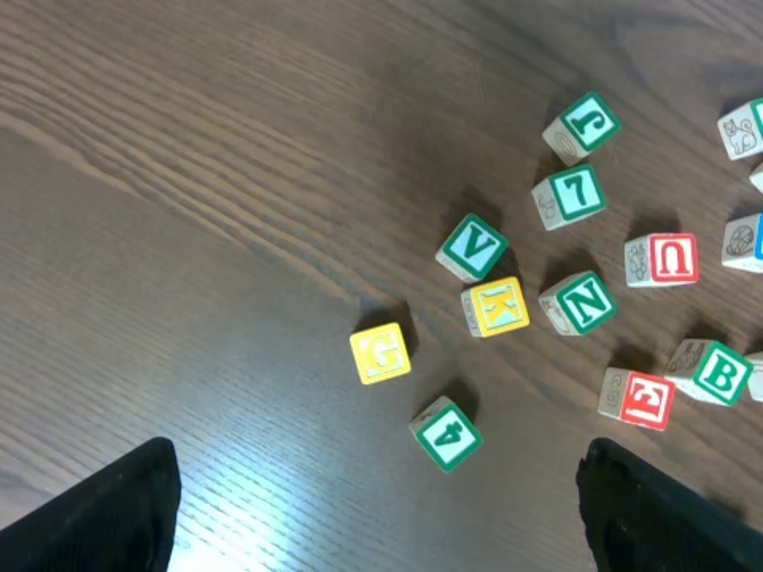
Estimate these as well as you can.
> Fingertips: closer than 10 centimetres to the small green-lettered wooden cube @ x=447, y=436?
No
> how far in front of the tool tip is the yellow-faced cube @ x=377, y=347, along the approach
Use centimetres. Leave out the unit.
18.6
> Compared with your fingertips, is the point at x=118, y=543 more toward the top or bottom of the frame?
Bottom
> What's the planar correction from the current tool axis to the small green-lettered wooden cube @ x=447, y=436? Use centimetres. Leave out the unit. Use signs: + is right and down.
(4.2, 13.8)
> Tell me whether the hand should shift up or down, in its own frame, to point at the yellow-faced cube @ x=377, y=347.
down
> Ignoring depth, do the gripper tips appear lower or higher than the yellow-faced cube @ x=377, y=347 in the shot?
Lower
